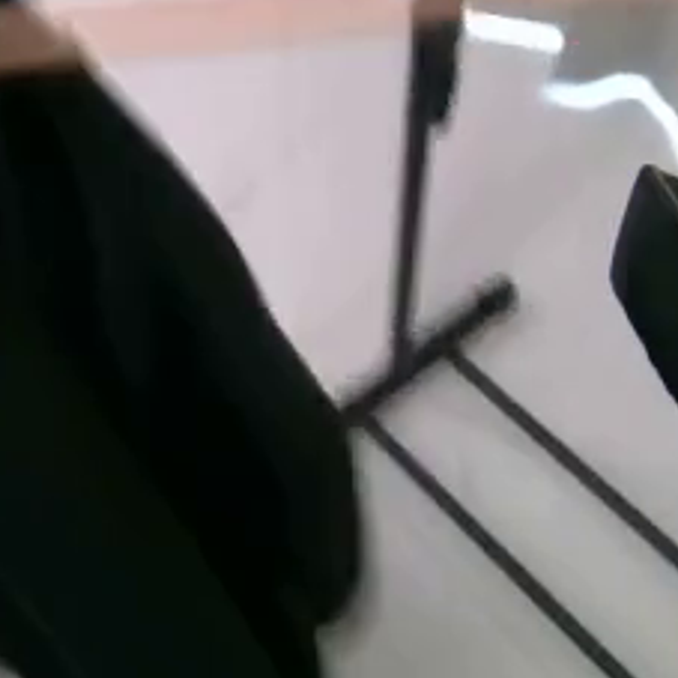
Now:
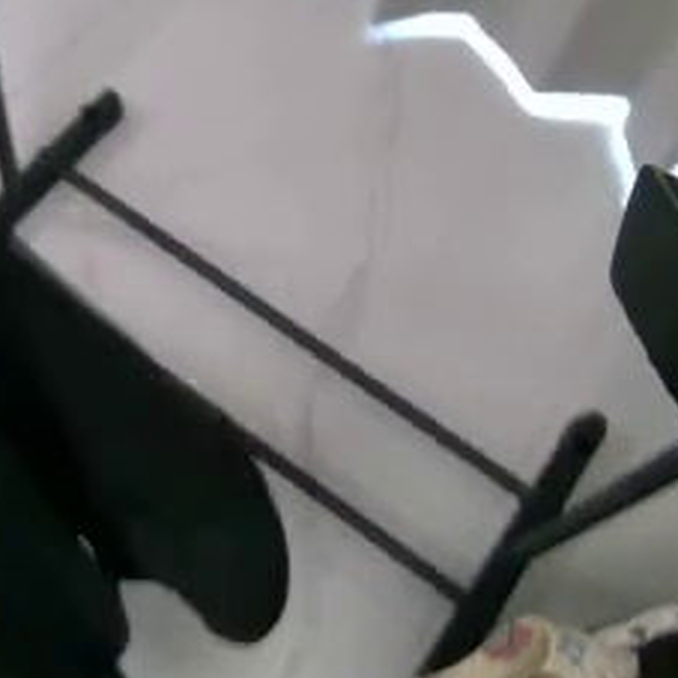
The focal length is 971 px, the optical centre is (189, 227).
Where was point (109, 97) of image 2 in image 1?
[503, 285]
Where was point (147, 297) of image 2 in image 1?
[523, 505]
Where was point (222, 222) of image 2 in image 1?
[613, 438]
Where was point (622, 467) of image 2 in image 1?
out of view
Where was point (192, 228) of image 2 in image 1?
[579, 439]
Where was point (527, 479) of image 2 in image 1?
out of view
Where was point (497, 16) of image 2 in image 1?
out of view
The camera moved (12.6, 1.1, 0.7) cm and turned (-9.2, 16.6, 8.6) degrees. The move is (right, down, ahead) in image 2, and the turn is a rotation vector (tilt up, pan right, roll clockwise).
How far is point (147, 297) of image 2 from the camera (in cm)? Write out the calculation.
Same point in image 1: (523, 505)
Lens distortion: small
Without the rotation = (523, 505) rotated by (9.2, -16.6, -8.6) degrees = (248, 303)
Shift in x = 248 - 147 = 101 px
Pixels from centre = 248 - 189 = 59 px
Depth = (focal length * move right - pixels from centre * move ahead) / shift = (971 * 12.6 - 59 * 0.7) / 101 = (12234.6 - 41.3) / 101 = 12193.3 / 101 = 120.7 cm
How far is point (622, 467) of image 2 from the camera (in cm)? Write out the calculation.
Same point in image 1: out of view, so can't triangulate
Estimated depth ≈ 112.2 cm
